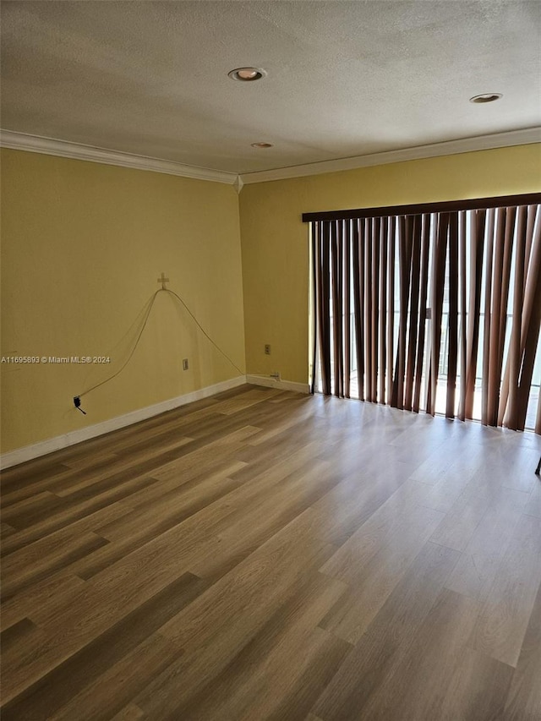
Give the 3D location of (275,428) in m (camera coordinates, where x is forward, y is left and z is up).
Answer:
(4.15, -0.04, -0.60)

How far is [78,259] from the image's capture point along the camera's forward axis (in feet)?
12.4

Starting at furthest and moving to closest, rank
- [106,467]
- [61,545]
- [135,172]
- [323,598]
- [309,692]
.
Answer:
[135,172] > [106,467] > [61,545] > [323,598] > [309,692]

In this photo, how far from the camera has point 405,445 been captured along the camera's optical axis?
12.1 feet

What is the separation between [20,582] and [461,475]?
2.67 meters

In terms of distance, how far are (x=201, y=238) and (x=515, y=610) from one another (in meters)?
4.07

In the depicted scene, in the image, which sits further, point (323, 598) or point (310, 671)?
point (323, 598)

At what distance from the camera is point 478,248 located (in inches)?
150

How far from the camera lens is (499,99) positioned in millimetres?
2697

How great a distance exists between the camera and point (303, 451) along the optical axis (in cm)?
363

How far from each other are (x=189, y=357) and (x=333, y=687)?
3.57 meters

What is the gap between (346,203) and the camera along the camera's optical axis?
4.50 metres

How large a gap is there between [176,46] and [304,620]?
2430 mm

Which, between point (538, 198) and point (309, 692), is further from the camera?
point (538, 198)

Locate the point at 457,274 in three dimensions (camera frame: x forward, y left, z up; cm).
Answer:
(395, -158, 73)

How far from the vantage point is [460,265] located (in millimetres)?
3924

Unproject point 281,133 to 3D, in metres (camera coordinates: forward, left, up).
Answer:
(3.31, -0.07, 1.61)

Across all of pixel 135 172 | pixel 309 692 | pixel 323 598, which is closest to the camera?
pixel 309 692

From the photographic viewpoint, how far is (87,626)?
1.98m

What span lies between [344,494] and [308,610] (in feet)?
3.33

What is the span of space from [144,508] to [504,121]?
3495 millimetres

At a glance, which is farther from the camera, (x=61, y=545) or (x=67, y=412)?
(x=67, y=412)

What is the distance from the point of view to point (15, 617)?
204cm
